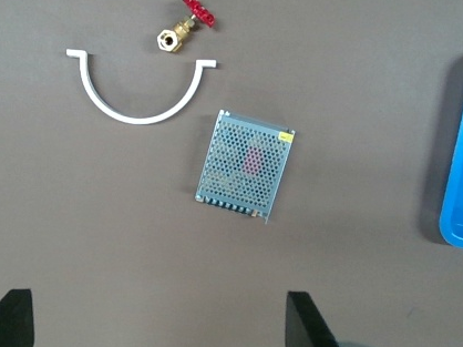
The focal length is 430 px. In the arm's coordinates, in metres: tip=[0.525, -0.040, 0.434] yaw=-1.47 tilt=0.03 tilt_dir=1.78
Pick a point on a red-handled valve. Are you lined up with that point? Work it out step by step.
Red-handled valve: pixel (172, 39)
Spot straight below the gripper: (188, 168)
Offset right in the picture: about -0.017 m
Offset up in the picture: about 0.173 m
Picture right, in the arm's axes = (cos(yaw), sin(yaw)) = (cos(-1.47), sin(-1.47)) = (0.101, -0.995)
Picture up, in the arm's axes = (-sin(yaw), cos(yaw)) = (0.995, 0.101)
Move = offset right * picture right + offset up * picture up = -0.017 * (0.101, -0.995) + 0.173 * (0.995, 0.101) = (0.170, 0.034) m
Target = tip + move = (0.525, -0.040) + (0.170, 0.034) = (0.695, -0.006) m
Length of the move = sqrt(0.170^2 + 0.034^2) = 0.173 m
Lined up (within 0.02 m)? 0.173 >= 0.02, so no
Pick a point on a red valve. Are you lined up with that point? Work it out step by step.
Red valve: pixel (203, 14)
Spot straight below the gripper: (188, 168)
Offset right in the picture: about 0.024 m
Offset up in the picture: about 0.198 m
Picture right, in the arm's axes = (cos(yaw), sin(yaw)) = (cos(-1.47), sin(-1.47)) = (0.101, -0.995)
Picture up, in the arm's axes = (-sin(yaw), cos(yaw)) = (0.995, 0.101)
Move = offset right * picture right + offset up * picture up = 0.024 * (0.101, -0.995) + 0.198 * (0.995, 0.101) = (0.199, -0.004) m
Target = tip + move = (0.525, -0.040) + (0.199, -0.004) = (0.724, -0.044) m
Length of the move = sqrt(0.199^2 + (-0.004)^2) = 0.199 m
Lined up (within 0.02 m)? 0.199 >= 0.02, so no
